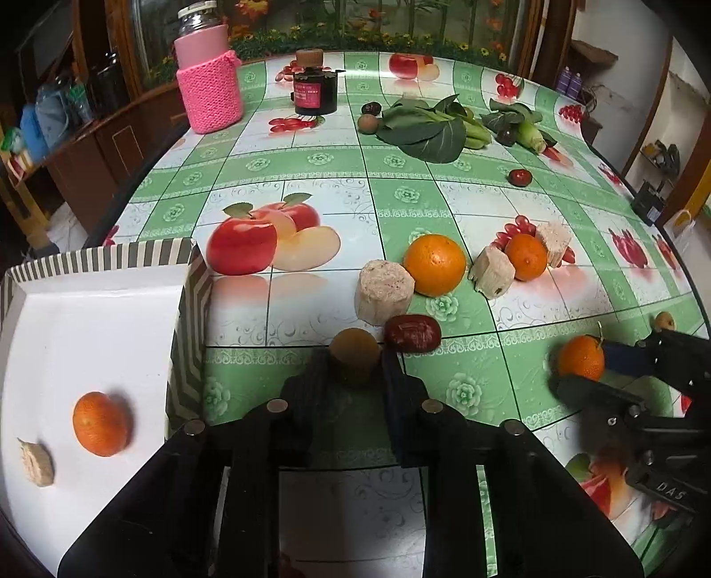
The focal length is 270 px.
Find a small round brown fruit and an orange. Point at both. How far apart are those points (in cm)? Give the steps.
Small round brown fruit: pixel (369, 123), depth ~ 25.1 cm
Orange: pixel (435, 262), depth ~ 13.3 cm
Difference in the image plane ~ 16.4 cm
Depth difference = 25.1 - 13.3 = 11.8 cm
Distance = sqrt(difference in the image plane**2 + depth difference**2) = sqrt(16.4**2 + 11.8**2) = 20.2 cm
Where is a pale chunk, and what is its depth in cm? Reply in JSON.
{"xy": [492, 271], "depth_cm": 14.0}
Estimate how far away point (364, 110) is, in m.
0.286
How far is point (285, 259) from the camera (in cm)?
16.3
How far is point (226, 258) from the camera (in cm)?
16.3
